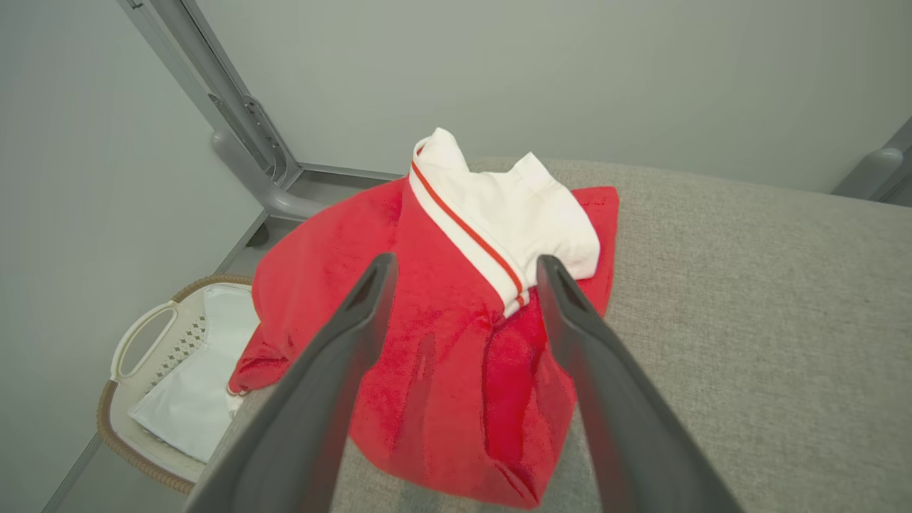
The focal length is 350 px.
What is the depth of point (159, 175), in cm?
47.7
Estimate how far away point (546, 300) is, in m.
0.092
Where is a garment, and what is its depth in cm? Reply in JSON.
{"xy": [464, 408], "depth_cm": 11.8}
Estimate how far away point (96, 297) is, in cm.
43.0
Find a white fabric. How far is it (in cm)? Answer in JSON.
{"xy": [514, 205], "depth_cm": 19.1}
